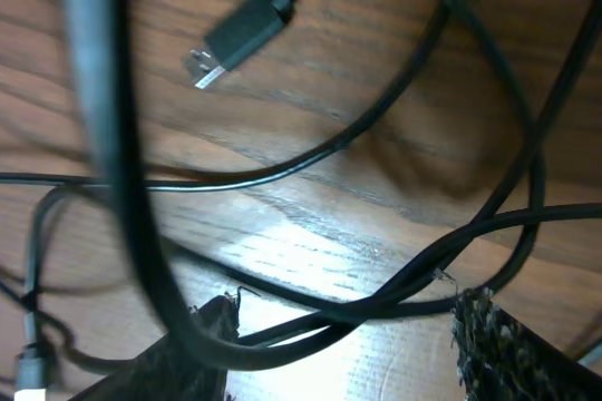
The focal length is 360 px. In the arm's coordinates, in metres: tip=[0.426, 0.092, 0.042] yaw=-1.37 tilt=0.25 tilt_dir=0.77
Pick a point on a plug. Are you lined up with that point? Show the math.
Plug: at (259, 18)
Where the gripper would land: (354, 257)
Offset right in the image ≈ -0.033 m
Offset up in the image ≈ 0.088 m
Image right, in the arm's axes = (cos(yaw), sin(yaw)) = (cos(-1.37), sin(-1.37)) = (0.199, -0.980)
Image up, in the arm's axes = (-sin(yaw), cos(yaw)) = (0.980, 0.199)
Move = offset right × image right + offset up × image up = -0.033 × (0.199, -0.980) + 0.088 × (0.980, 0.199) = (0.080, 0.050) m
New position = tip + move = (0.426, 0.092) + (0.080, 0.050) = (0.506, 0.142) m
Length of the move = √(0.080² + 0.050²) = 0.094 m
Lined up (within 0.02 m)? 0.094 ≥ 0.02, so no
